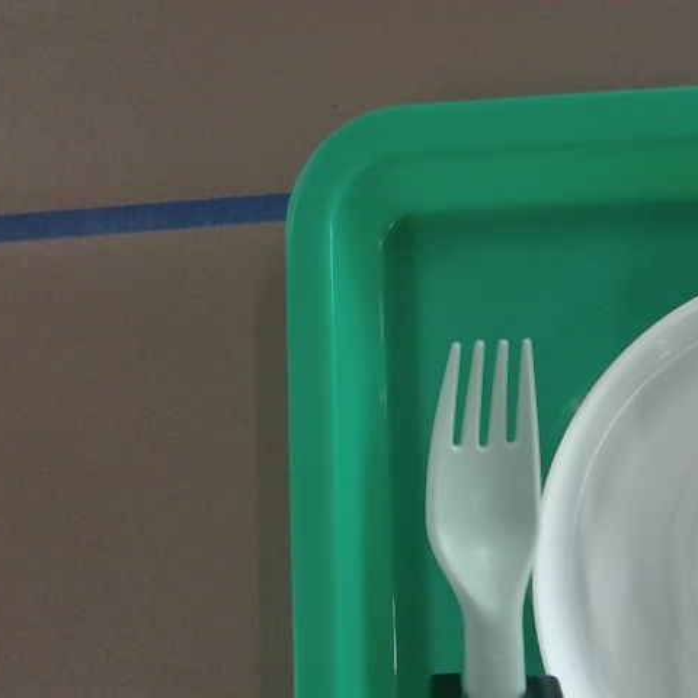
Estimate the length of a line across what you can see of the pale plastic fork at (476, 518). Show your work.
Physical size ≈ 2.4 cm
Endpoints: (426, 518), (538, 518)
Size in pixels = 538 − 426 = 112 px
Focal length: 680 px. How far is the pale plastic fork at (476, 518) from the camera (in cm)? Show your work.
Depth = focal length × physical size / size in pixels = 680 × 2.4 / 112 = 14.6 cm
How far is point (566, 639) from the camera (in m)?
0.178
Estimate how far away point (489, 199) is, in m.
0.190
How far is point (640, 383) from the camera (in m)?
0.184
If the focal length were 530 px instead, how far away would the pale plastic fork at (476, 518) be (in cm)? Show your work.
Depth = focal length × physical size / size in pixels = 530 × 2.4 / 112 = 11.4 cm
